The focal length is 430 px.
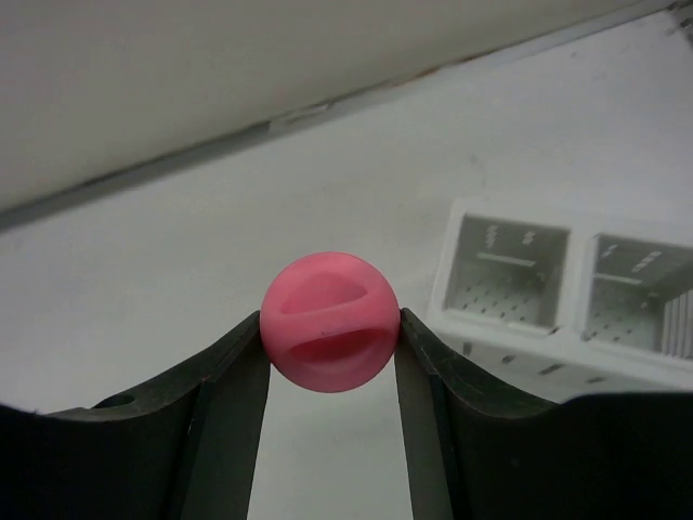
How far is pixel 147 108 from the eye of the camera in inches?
20.87

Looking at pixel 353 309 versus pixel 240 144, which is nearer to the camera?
pixel 353 309

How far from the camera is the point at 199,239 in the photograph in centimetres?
53.9

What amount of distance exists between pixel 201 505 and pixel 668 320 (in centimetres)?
38.0

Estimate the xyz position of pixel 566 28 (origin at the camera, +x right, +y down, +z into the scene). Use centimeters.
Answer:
(27.0, -29.0, 52.3)

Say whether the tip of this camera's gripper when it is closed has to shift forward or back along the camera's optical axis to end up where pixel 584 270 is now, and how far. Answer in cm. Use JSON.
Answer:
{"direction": "forward", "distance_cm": 13.8}

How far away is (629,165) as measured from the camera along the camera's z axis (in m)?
0.437

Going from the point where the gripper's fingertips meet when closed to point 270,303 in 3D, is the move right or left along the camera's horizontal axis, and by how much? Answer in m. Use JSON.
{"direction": "left", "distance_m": 0.018}

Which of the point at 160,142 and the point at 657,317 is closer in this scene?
the point at 657,317

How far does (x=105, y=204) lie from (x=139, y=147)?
9.6 centimetres

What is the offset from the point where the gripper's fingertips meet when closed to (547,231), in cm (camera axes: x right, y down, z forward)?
(14.8, -4.2, 15.6)

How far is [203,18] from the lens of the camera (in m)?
0.440

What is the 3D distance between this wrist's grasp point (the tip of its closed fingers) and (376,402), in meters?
0.295

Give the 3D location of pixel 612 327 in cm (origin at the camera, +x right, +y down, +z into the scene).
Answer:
(22.5, 5.5, 36.2)

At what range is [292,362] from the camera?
12.2 cm

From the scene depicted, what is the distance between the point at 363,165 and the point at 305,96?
128mm

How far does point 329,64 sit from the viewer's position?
518mm

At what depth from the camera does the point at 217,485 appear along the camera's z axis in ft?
0.277

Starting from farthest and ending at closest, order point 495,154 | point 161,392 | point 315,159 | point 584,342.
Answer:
point 315,159 → point 495,154 → point 584,342 → point 161,392

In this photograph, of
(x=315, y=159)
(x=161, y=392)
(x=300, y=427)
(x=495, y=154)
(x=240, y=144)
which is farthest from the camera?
(x=240, y=144)

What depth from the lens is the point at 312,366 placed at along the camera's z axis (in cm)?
12.1

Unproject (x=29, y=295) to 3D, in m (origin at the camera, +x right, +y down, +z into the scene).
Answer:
(-0.437, 0.044, 0.580)

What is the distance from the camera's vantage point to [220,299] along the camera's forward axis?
501mm

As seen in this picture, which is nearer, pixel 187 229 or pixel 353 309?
pixel 353 309

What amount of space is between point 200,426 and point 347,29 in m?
0.501

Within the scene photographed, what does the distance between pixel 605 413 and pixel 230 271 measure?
50.5 centimetres

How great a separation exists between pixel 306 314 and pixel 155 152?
22.45 inches
